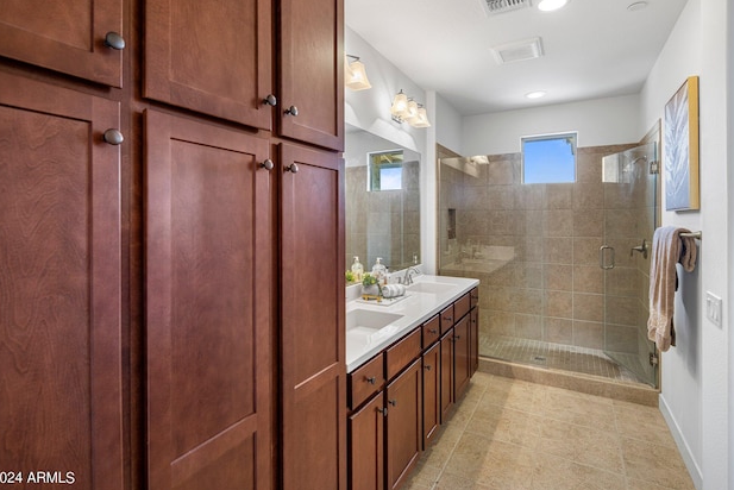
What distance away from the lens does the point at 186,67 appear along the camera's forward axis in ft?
2.74

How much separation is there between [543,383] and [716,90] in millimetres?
2523

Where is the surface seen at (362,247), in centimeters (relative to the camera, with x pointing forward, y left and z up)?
(258, 3, -2)

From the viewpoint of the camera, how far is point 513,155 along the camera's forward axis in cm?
392

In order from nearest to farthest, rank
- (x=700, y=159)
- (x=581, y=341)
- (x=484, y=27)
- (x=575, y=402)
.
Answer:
1. (x=700, y=159)
2. (x=484, y=27)
3. (x=575, y=402)
4. (x=581, y=341)

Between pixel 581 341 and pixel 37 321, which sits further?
pixel 581 341

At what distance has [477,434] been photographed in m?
2.45

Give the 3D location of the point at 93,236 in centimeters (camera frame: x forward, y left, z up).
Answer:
(68, 50, 2)

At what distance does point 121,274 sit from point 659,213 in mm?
3288

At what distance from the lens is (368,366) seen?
1.51 metres

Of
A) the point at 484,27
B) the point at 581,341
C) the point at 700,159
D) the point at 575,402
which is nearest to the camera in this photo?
the point at 700,159

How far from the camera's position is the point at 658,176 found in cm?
271

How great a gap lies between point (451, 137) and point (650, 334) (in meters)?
2.59

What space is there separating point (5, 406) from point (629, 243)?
407 cm

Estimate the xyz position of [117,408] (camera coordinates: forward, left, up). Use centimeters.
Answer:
(72, 48, -32)

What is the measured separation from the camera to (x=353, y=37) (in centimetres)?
245

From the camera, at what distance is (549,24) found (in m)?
2.35

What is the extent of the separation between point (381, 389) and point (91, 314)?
1202mm

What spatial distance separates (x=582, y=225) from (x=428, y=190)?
5.22 ft

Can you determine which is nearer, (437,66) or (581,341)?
(437,66)

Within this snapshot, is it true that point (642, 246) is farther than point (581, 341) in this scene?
No

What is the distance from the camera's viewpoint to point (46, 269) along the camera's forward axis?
63 cm

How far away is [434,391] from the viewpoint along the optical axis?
2.21m
